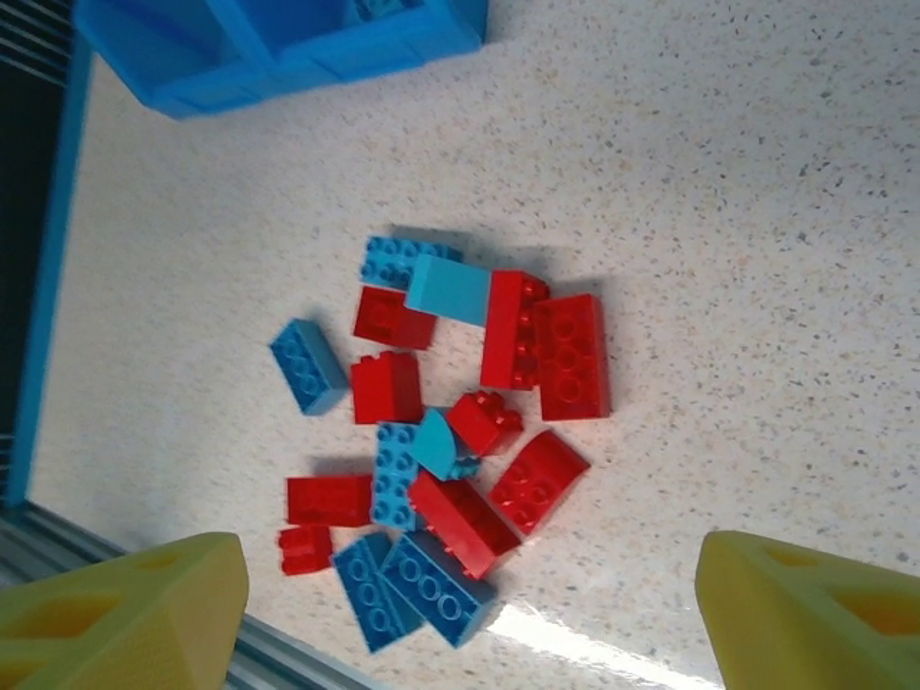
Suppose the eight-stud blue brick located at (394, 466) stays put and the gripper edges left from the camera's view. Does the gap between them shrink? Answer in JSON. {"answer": "yes"}
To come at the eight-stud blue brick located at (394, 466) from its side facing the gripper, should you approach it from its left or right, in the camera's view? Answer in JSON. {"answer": "right"}
